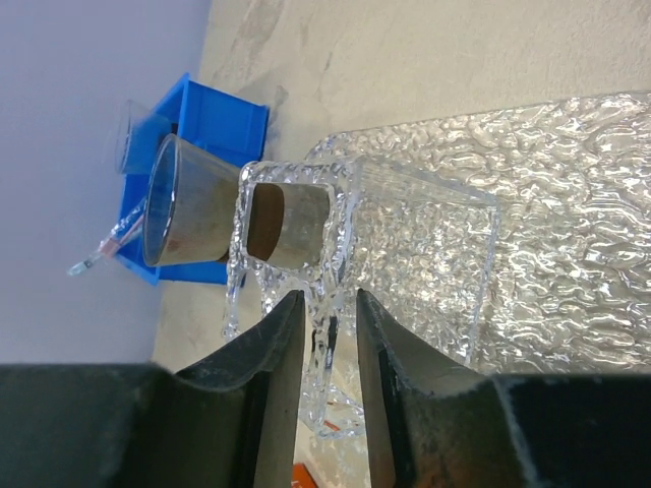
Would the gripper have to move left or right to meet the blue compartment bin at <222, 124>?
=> Left
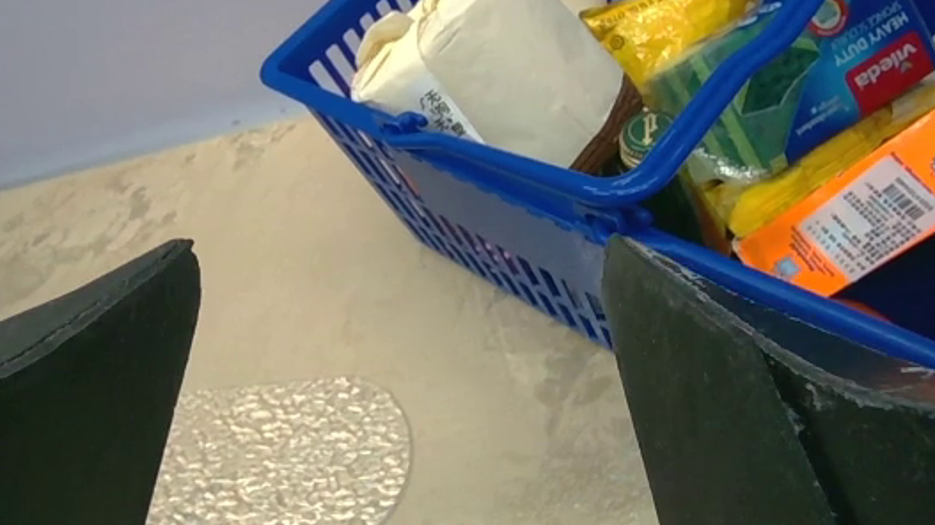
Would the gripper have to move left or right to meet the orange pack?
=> Right
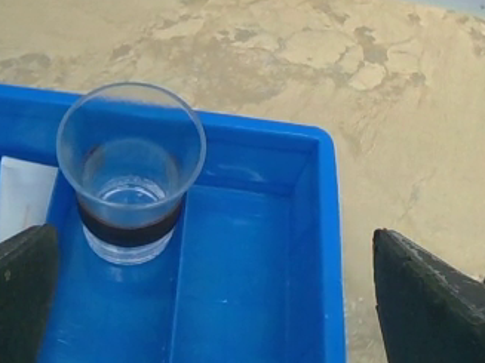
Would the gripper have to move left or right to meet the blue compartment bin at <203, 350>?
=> Left
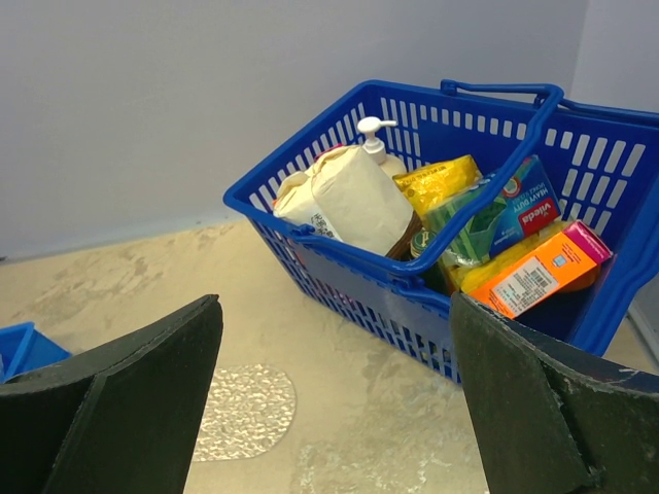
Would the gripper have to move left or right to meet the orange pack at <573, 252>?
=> Right
